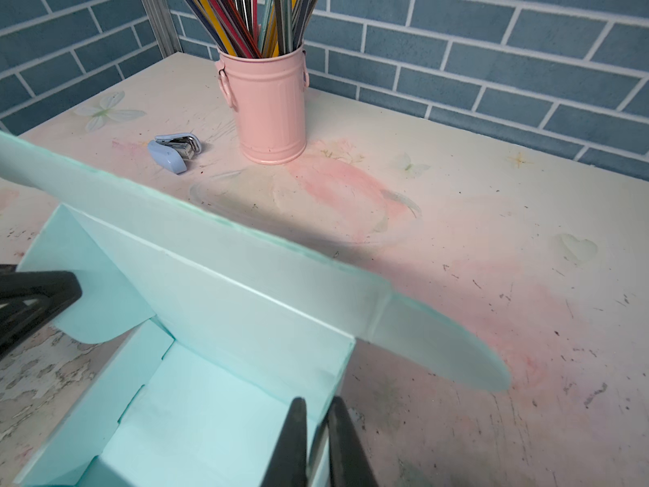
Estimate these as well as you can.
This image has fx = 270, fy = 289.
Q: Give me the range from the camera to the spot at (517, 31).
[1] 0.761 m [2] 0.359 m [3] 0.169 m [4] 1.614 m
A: [2]
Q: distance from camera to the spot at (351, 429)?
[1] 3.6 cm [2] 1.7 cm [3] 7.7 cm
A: [3]
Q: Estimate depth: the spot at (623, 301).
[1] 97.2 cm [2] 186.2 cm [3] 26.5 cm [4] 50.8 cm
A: [3]
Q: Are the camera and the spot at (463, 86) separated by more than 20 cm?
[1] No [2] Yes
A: [2]
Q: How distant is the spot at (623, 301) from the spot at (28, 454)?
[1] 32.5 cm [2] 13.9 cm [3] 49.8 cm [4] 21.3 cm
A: [3]
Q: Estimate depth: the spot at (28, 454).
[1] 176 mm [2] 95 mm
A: [1]
